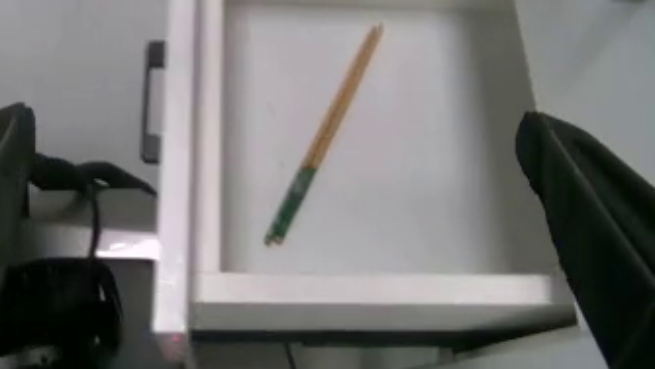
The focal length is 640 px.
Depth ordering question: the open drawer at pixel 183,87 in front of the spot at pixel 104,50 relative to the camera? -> yes
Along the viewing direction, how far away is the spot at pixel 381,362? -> around 74.8 cm
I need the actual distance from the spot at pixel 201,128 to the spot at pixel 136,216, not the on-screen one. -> around 30.4 cm
